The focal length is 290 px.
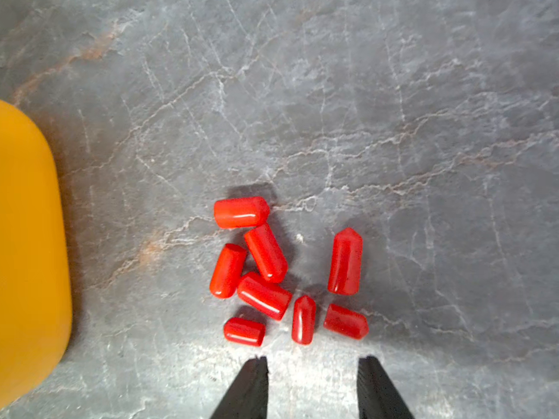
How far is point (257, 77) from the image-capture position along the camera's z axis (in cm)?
13.2

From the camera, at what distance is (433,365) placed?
0.110 metres

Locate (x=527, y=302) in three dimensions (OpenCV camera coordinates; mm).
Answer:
(94, 33, 98)

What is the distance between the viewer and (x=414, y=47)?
0.110 metres

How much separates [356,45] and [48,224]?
16.4 centimetres

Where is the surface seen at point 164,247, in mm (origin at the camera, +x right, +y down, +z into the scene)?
(-55, 18, 150)

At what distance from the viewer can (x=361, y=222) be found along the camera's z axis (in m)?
0.118

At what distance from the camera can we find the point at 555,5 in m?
0.094

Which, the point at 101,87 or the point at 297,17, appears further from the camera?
the point at 101,87

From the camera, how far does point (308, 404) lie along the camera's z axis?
0.128 meters

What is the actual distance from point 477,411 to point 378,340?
0.045 m

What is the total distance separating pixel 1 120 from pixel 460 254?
0.675ft

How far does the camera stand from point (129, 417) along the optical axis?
160mm

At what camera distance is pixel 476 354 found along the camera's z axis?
104 mm

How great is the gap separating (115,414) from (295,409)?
101mm

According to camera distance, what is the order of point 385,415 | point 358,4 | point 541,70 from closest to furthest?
1. point 385,415
2. point 541,70
3. point 358,4

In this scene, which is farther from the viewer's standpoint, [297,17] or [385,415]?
[297,17]
